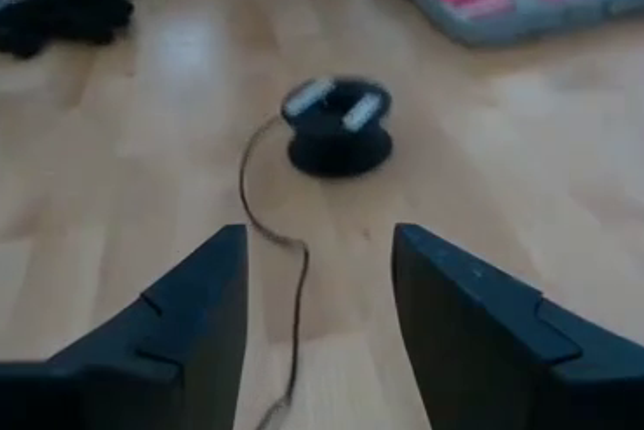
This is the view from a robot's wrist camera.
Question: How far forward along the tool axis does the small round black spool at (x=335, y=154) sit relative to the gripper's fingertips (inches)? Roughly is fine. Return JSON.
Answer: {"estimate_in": 9}

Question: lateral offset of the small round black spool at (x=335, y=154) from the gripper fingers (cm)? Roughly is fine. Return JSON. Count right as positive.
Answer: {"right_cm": 3}

